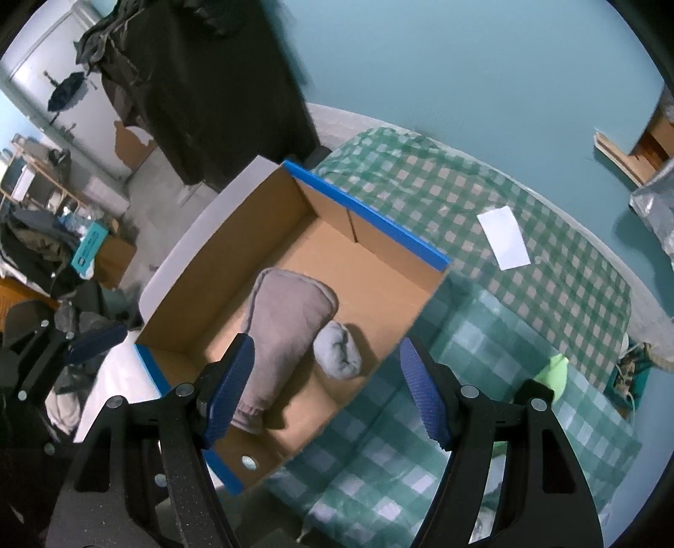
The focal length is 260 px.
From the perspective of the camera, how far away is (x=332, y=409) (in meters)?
0.278

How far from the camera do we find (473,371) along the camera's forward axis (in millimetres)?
256

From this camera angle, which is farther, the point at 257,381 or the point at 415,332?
the point at 415,332

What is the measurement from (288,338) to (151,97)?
0.778 m

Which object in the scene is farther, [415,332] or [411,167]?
[411,167]

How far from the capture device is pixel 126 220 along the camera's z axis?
165.1 centimetres

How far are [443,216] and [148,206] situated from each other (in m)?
1.978

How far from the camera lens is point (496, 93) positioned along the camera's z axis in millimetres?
411

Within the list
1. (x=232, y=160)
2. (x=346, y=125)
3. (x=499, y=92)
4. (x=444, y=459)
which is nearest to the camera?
(x=444, y=459)

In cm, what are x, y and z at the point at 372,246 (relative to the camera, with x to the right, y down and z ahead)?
(5.6, -3.2, 31.1)

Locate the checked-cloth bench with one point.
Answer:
(527, 321)

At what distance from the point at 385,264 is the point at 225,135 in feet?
2.430

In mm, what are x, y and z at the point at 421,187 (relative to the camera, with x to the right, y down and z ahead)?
(290, -263, 730)

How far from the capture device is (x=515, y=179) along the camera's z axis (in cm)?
59.3

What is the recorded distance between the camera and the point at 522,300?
53.8cm

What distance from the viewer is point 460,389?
0.074 metres

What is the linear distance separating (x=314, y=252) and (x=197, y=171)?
0.842 meters

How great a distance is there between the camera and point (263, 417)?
29.1 cm
